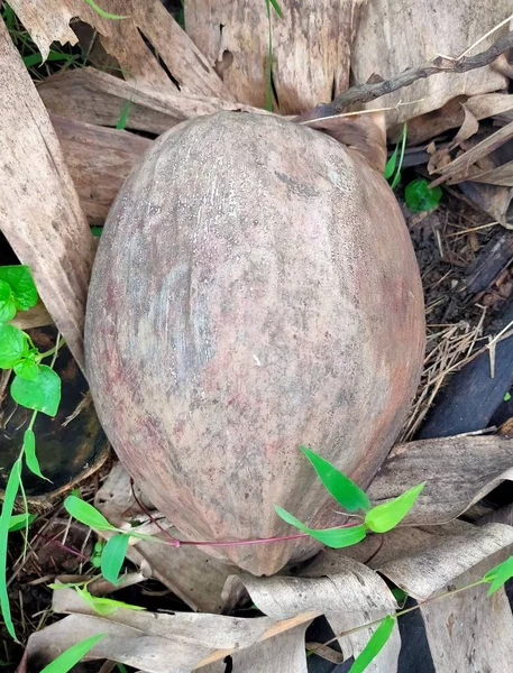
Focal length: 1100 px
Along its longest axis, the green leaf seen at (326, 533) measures 4.6cm.
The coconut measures 18.1cm across.
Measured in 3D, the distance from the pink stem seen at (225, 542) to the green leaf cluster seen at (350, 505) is 7.7cm.
